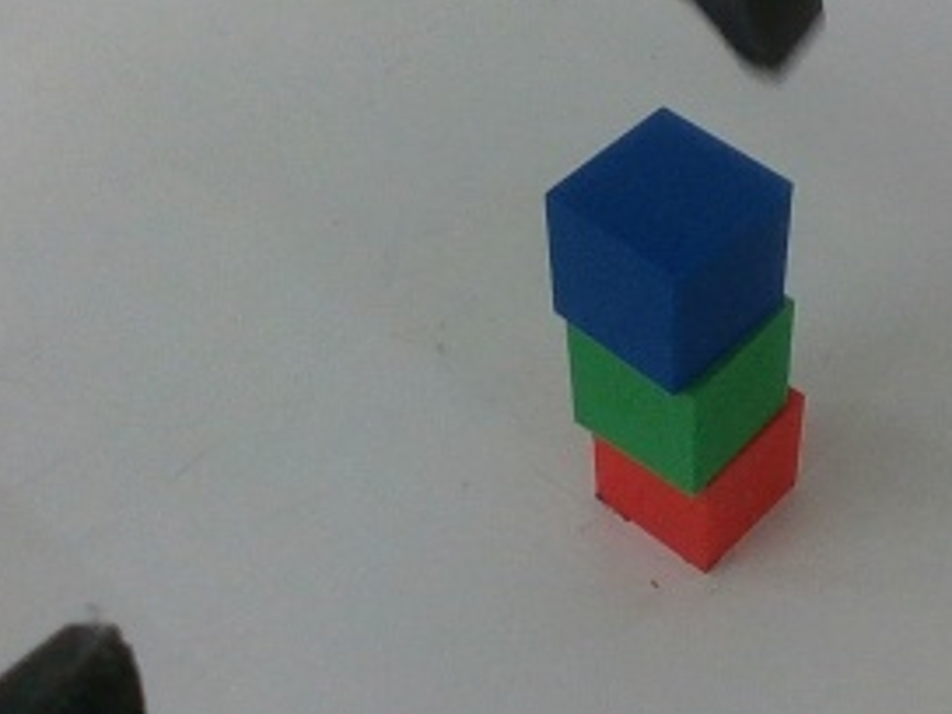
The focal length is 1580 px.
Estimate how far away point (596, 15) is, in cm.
73.1
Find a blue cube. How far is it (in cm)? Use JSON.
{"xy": [666, 218], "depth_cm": 43.5}
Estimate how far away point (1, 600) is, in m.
0.54
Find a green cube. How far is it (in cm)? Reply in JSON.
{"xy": [684, 432], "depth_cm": 47.4}
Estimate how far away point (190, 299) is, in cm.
62.3
